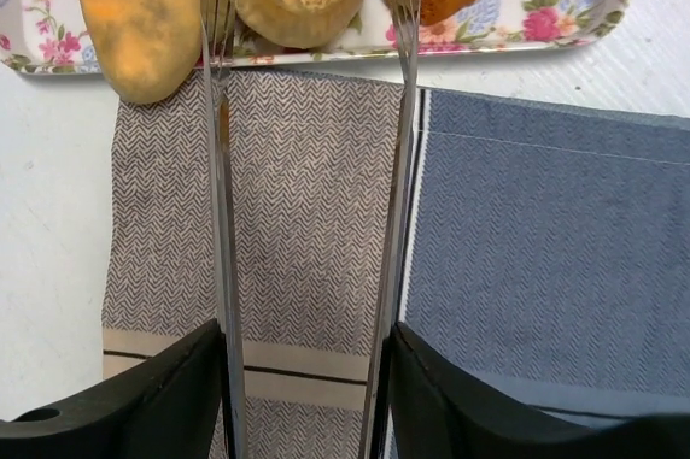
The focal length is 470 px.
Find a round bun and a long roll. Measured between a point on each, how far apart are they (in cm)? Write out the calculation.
Round bun: pixel (300, 5), depth ≈ 18.7 cm
Long roll: pixel (139, 36), depth ≈ 18.8 cm
Difference in the image plane ≈ 6.6 cm
Depth difference = 18.8 − 18.7 = 0.1 cm
Straight-line distance = √(difference in the image plane² + depth difference²) = √(6.6² + 0.1²) = 6.6 cm
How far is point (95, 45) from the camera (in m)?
0.191
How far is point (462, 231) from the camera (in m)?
0.229
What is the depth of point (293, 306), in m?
0.236
